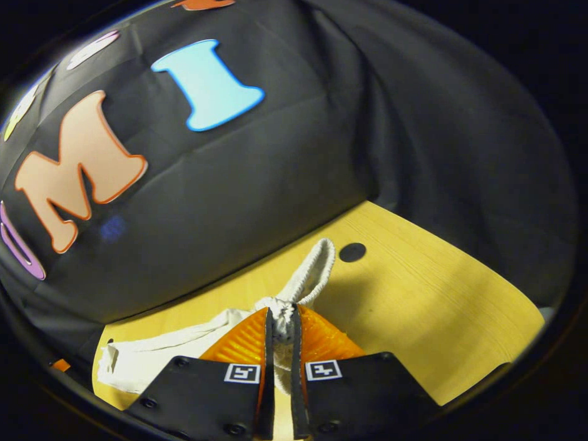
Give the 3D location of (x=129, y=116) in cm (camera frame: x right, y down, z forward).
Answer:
(-32.3, -24.5, 24.0)

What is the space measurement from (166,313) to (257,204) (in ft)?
1.377

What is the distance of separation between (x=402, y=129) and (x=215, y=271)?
640 millimetres

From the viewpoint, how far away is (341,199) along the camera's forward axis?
0.465 metres

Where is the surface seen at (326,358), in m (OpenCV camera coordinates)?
(0.017, 0.072, 0.071)

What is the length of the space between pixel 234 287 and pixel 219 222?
17.4cm

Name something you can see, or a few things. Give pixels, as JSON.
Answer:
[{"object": "trousers", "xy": [309, 275]}, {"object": "cloth", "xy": [153, 359]}]

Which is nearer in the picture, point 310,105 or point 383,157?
point 310,105

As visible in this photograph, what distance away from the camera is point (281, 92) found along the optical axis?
324 mm

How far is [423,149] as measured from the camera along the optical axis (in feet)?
1.412

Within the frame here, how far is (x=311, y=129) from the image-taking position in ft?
1.214

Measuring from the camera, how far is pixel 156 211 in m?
0.330

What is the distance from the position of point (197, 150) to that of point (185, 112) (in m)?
0.096

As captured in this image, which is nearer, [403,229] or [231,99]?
[231,99]

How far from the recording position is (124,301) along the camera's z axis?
0.373m

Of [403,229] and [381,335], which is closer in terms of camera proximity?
[381,335]

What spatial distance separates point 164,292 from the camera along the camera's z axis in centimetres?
40.9

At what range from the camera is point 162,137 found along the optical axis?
288 mm
